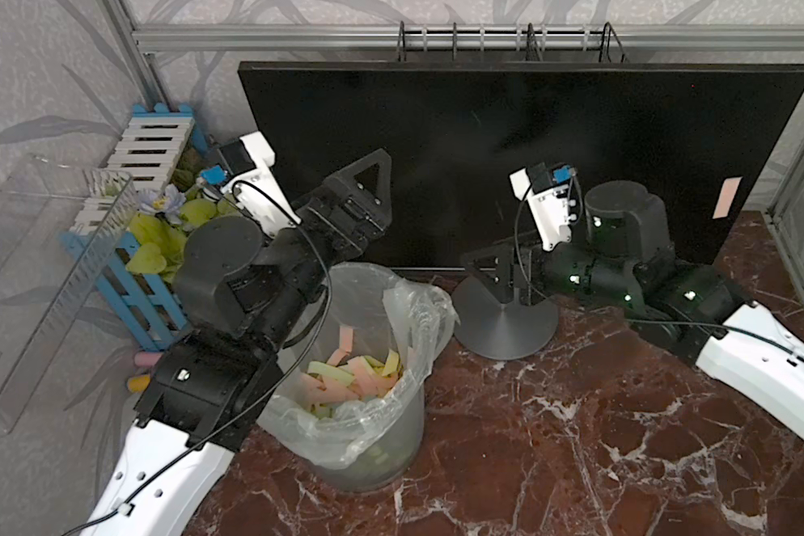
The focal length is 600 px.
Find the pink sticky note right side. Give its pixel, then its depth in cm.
(722, 208), 79.1 cm
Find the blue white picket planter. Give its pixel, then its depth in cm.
(147, 154), 93.8 cm
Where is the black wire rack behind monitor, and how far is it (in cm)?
(539, 41), 94.5 cm
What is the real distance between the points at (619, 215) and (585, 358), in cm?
53.6
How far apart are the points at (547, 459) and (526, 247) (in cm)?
43.9
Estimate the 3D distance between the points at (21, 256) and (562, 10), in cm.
84.5
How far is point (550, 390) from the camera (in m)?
0.976
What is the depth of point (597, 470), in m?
0.894
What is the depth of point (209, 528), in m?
0.839
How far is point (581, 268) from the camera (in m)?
0.608
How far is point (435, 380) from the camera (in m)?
0.997
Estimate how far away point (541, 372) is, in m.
0.995
